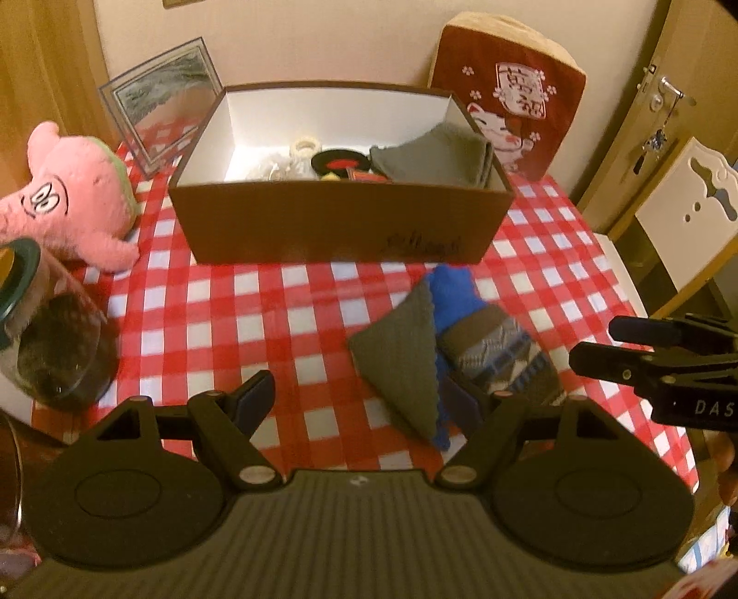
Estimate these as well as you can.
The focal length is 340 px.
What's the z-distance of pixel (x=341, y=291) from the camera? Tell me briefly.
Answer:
Somewhere near 36.9 cm.
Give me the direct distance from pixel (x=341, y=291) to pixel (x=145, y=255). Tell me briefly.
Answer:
I'd say 25.1 cm.
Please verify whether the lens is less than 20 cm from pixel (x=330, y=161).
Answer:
no
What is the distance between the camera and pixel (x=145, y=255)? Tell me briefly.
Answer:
I'd say 37.0 cm.
